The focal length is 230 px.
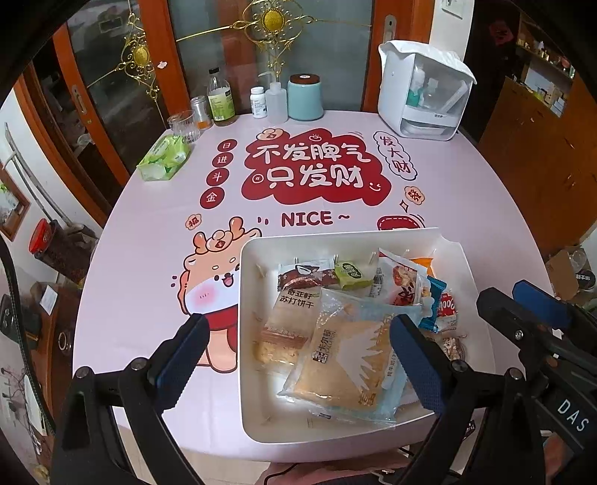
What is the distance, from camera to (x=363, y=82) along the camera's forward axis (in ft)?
1.92

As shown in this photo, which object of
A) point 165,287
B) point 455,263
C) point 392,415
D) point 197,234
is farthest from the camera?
point 197,234

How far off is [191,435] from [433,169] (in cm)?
74.4

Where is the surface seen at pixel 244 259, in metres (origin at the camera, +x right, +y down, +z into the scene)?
(-0.065, 0.008, 0.283)

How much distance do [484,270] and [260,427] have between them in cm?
47.0

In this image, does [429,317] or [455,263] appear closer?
[429,317]

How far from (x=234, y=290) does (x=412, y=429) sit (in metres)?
0.34

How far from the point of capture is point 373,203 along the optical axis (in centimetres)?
42.6

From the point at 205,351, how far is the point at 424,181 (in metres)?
0.56

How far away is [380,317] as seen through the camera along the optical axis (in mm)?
243

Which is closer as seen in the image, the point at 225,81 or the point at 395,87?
the point at 395,87

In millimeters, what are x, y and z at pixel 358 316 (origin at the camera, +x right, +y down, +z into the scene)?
(71, 73, 250)

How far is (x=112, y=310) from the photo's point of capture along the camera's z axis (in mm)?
320

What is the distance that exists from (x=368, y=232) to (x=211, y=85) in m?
0.60

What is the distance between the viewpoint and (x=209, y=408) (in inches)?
9.80

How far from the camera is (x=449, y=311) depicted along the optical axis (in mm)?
271

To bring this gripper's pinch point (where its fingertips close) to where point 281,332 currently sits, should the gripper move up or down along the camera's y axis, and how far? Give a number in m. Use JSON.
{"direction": "down", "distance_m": 0.058}

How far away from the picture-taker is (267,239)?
0.29m

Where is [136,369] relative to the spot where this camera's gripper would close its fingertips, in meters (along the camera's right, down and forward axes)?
(-0.059, 0.008, -0.069)

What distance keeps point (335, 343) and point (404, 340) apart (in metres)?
0.15

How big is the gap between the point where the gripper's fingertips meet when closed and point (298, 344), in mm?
136

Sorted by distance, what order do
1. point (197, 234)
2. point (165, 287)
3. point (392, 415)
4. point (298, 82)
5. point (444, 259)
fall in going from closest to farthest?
point (392, 415) → point (444, 259) → point (165, 287) → point (197, 234) → point (298, 82)

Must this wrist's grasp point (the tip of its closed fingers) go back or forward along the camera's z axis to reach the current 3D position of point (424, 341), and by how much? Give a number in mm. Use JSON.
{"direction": "back", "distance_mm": 50}

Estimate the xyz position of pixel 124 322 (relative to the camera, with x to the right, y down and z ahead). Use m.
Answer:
(-0.306, 0.123, 0.310)

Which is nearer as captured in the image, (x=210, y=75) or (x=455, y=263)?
(x=455, y=263)

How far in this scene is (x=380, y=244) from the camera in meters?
0.30

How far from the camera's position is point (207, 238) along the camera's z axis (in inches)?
15.46
